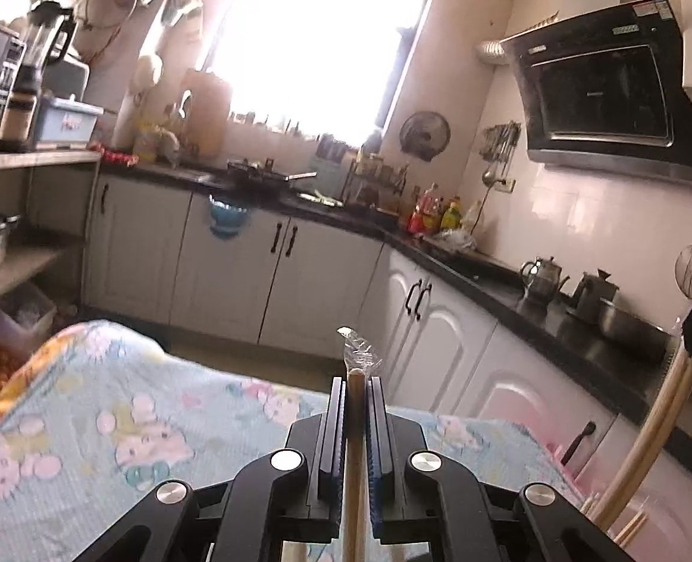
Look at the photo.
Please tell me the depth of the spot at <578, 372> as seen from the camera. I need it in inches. 21.2 in
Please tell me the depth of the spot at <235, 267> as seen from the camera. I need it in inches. 57.7 in
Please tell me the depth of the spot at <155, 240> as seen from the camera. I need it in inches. 53.2 in
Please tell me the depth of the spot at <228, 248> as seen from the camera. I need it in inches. 56.5 in
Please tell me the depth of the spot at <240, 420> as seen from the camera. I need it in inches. 16.1 in
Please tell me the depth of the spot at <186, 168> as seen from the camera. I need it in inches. 67.5 in
